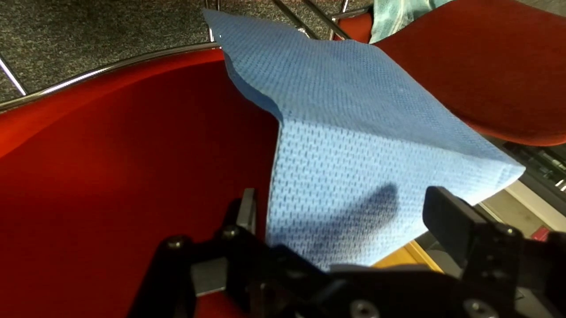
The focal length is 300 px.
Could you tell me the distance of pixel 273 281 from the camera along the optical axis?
0.272ft

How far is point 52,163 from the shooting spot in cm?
25.1

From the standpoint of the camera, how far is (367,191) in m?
0.158

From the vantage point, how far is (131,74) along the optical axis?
36.6 cm

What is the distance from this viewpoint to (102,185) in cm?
22.9

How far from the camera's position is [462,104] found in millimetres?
366

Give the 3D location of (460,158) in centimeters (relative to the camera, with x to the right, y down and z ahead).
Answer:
(11.8, 0.0, 19.7)

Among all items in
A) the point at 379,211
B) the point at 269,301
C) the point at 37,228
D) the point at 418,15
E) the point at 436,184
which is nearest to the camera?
the point at 269,301

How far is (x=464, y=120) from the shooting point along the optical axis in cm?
35.7

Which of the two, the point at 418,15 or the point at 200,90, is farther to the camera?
the point at 418,15

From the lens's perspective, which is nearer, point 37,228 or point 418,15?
point 37,228

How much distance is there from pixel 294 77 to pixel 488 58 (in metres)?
0.340

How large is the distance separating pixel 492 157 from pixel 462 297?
0.196 meters

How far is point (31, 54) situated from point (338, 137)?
79.7cm

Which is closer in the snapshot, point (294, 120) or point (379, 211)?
point (294, 120)

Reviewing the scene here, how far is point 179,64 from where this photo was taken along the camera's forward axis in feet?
1.220

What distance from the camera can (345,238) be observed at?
157 millimetres

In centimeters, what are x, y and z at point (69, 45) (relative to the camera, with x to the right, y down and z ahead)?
(-47.5, -25.8, 68.7)

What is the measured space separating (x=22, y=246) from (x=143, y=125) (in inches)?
4.71

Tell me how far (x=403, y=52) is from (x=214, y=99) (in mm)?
309

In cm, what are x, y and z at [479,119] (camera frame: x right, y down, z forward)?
(23.0, -4.5, 34.7)

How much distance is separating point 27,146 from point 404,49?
0.469 metres

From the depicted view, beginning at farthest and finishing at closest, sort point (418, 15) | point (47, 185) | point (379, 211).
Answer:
1. point (418, 15)
2. point (47, 185)
3. point (379, 211)
